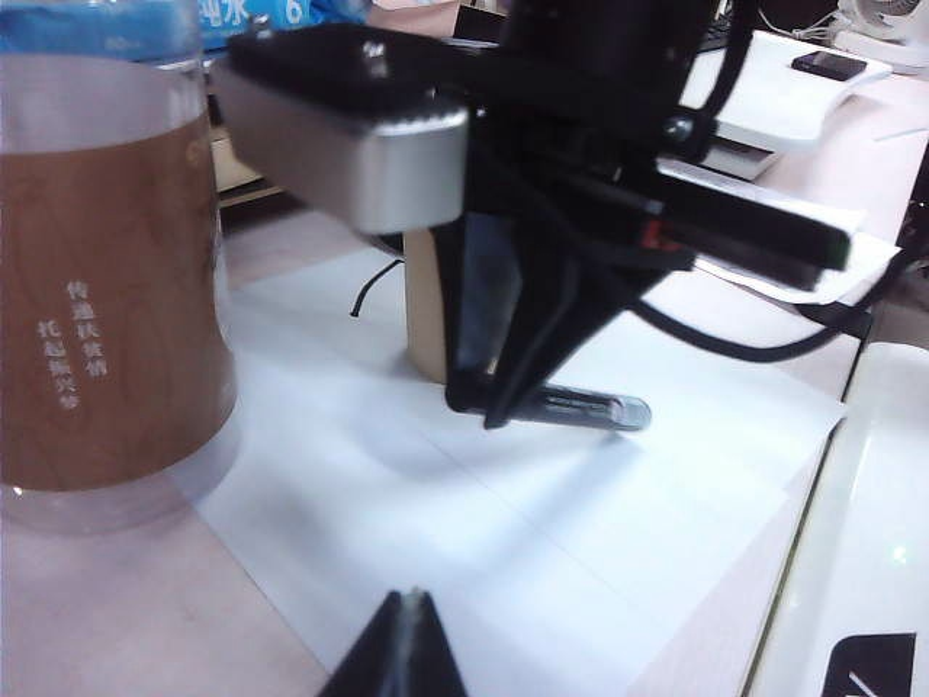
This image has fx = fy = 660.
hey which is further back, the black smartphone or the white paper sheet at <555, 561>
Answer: The black smartphone
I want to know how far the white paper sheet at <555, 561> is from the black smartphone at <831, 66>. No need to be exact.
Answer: 914 mm
